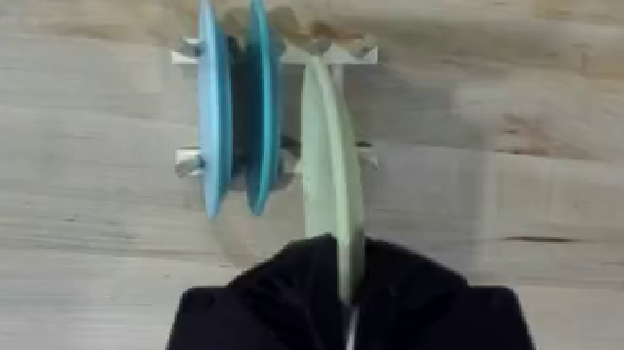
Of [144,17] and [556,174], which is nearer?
[144,17]

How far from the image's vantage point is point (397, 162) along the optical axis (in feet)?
1.31

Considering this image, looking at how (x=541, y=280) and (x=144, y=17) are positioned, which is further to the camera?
(x=541, y=280)

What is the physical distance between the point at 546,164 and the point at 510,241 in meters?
0.06

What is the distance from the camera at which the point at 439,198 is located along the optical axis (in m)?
0.40

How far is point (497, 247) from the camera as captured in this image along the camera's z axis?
41.0 cm

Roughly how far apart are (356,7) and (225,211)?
15.7 cm

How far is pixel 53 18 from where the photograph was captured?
14.88 inches

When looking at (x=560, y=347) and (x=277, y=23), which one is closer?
(x=277, y=23)

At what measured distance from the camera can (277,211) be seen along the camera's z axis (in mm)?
399

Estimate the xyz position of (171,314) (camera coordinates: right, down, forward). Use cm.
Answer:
(-9.4, 9.5, 40.4)

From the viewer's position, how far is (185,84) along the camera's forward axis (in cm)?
38.6

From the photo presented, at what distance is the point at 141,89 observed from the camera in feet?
1.26

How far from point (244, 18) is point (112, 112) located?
0.334ft

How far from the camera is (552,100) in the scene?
0.40 metres

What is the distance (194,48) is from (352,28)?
101 millimetres

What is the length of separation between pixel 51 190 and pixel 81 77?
7.4cm

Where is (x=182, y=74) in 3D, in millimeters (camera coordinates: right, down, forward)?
(-81, -63, 386)

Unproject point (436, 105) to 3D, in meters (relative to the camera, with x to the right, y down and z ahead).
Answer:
(0.083, -0.046, 0.396)

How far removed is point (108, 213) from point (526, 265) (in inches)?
11.23

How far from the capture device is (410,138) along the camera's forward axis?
1.305 ft
